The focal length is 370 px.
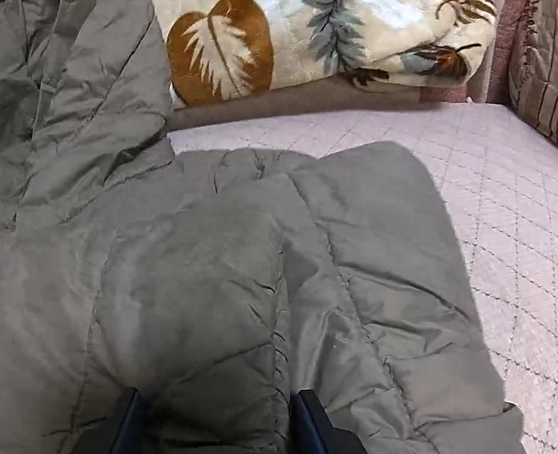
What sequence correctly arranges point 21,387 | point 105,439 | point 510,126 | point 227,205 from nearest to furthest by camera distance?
point 105,439 < point 21,387 < point 227,205 < point 510,126

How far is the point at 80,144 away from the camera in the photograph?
235 millimetres

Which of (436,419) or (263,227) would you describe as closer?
(436,419)

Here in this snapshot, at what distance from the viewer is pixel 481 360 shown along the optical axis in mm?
117

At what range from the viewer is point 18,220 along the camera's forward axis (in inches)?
8.50

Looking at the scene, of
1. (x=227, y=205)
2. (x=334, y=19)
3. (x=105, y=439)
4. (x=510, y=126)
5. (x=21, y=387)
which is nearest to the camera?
(x=105, y=439)

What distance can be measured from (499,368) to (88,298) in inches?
7.81

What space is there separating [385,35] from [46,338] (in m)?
0.388

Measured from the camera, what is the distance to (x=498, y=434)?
98 millimetres

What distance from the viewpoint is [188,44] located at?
0.336 meters

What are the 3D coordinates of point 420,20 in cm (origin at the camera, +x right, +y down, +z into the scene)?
(16.7, -23.9, 35.4)

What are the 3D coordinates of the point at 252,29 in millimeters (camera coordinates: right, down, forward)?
(-18, -198, 332)

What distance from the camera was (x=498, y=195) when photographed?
0.276m

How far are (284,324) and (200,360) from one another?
0.029 meters

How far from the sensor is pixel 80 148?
0.766ft

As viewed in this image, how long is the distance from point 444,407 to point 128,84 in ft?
0.906

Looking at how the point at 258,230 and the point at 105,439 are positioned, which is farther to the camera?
the point at 258,230

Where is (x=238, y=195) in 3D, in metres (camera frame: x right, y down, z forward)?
(-0.019, -0.015, 0.176)

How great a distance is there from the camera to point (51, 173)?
0.737 feet

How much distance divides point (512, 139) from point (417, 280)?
35.3cm

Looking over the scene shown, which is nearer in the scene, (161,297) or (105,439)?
(105,439)

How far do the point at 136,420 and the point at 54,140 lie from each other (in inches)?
9.05

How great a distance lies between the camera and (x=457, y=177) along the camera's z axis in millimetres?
292
